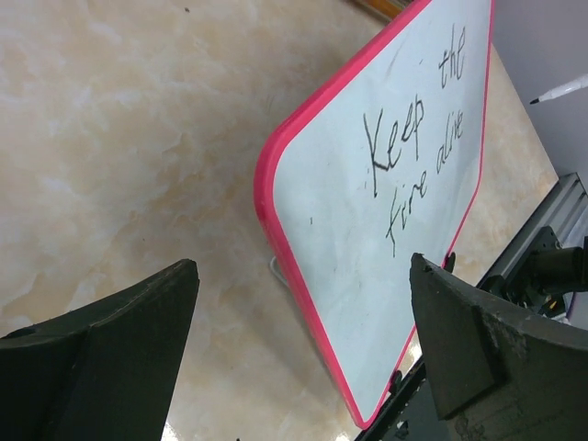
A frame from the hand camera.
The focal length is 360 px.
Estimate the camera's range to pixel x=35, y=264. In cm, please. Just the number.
23.1

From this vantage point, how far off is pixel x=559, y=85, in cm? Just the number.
67.1

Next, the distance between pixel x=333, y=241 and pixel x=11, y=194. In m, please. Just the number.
0.214

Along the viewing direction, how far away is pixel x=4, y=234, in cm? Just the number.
22.6

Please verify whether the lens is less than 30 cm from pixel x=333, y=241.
Yep.

